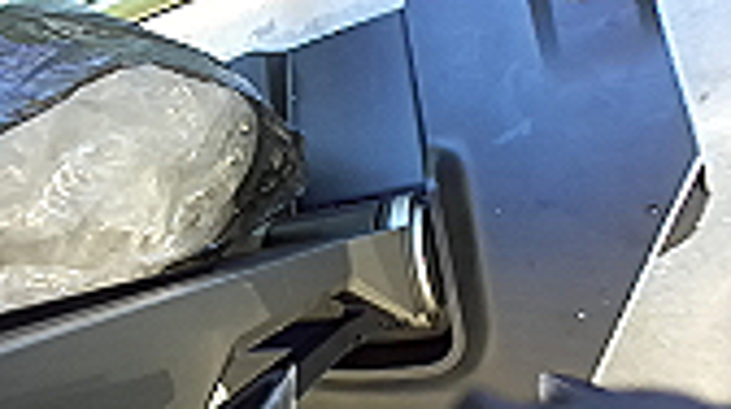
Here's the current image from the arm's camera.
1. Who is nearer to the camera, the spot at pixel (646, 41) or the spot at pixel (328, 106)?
the spot at pixel (646, 41)
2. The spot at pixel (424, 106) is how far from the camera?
about 41.7 cm
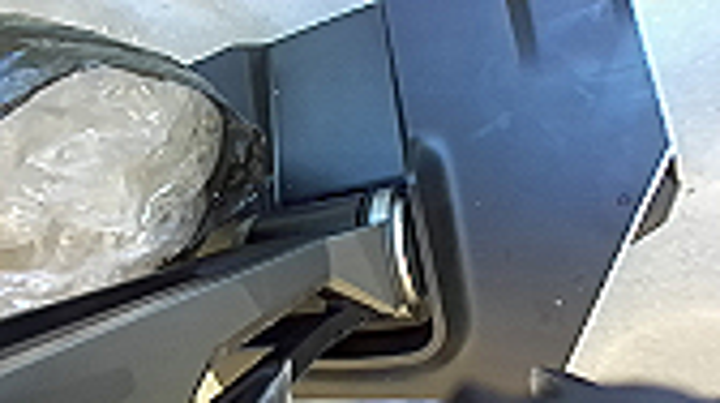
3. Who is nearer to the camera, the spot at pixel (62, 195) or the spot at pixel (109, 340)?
the spot at pixel (109, 340)
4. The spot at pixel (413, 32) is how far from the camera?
about 42.6 cm
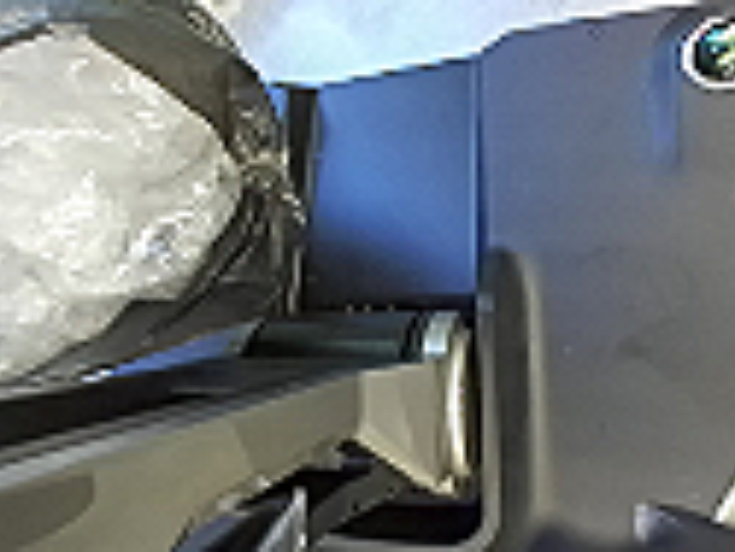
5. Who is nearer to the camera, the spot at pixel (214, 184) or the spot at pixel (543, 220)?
the spot at pixel (214, 184)
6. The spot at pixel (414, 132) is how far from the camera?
about 46.6 cm
